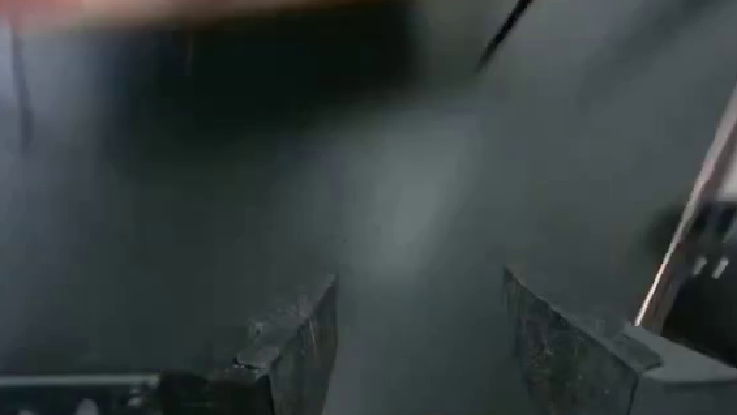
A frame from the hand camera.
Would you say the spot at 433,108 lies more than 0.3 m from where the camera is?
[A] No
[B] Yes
B
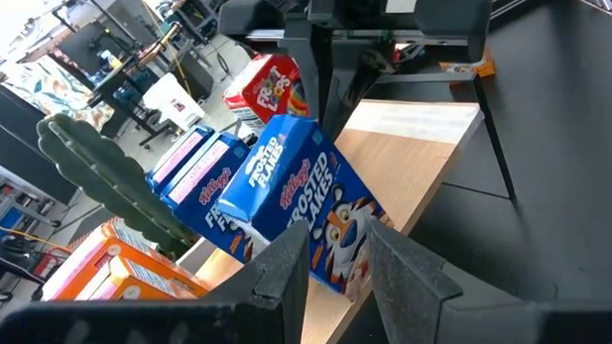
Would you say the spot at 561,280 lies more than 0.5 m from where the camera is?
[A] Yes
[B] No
B
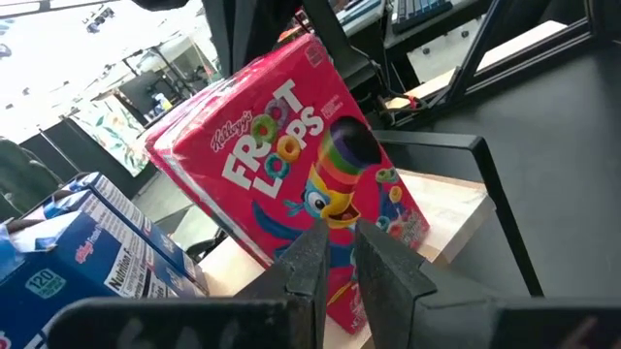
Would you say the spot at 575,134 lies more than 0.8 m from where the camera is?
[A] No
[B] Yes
A
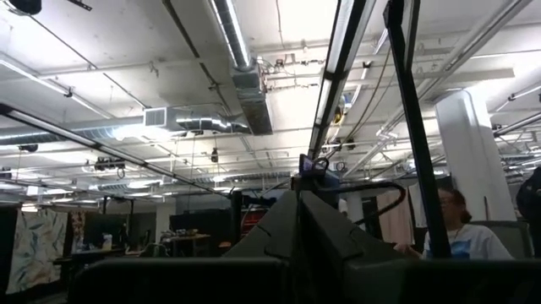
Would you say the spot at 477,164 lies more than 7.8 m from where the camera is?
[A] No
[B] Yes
A
